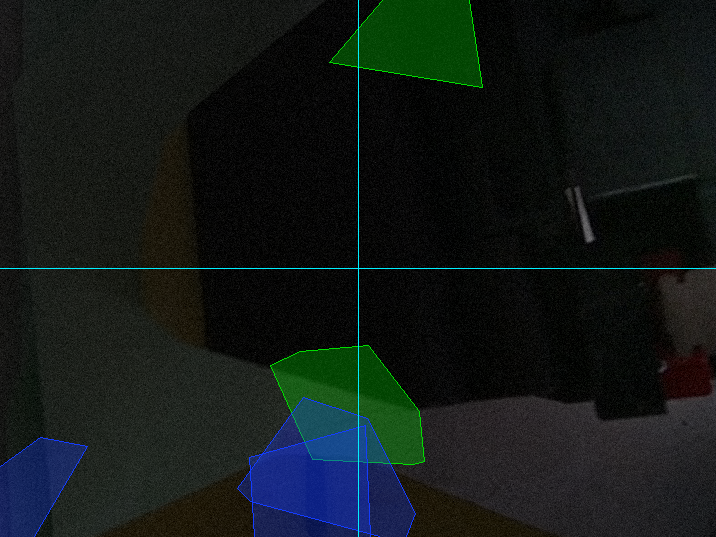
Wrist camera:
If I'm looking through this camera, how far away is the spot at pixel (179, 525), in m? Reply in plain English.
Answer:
The camera sees the spot at pixel (179, 525) at a depth of 0.072 m.
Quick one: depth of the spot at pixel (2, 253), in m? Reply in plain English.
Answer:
Relative to the camera, the spot at pixel (2, 253) sits at a depth of 0.126 m.
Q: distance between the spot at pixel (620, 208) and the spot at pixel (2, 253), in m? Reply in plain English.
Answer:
As the crow flies, the spot at pixel (620, 208) to the spot at pixel (2, 253) is 0.104 m.
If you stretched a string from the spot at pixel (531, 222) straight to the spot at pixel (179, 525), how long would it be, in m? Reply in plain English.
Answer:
A straight line from the spot at pixel (531, 222) to the spot at pixel (179, 525) would be 0.054 m long.
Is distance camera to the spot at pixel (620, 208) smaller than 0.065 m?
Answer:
no
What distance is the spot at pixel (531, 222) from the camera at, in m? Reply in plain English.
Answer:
In this image, the depth of the spot at pixel (531, 222) is roughly 0.092 m.
